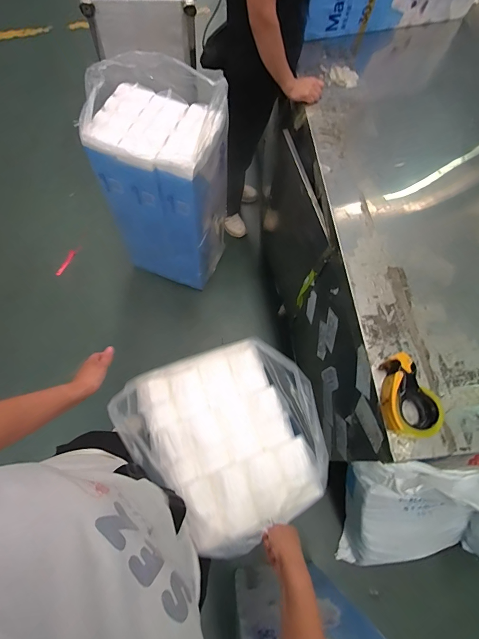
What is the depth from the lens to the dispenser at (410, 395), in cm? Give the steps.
Edges: (407, 353), (408, 438)
Real size across the line of sight ~ 18.7 cm
Size in pixels = sqrt((408 - 407)**2 + (438 - 353)**2) = 85 px
Focal length ~ 340 px
Depth = focal length * real size / size in pixels = 340 * 18.7 / 85 = 74.8 cm
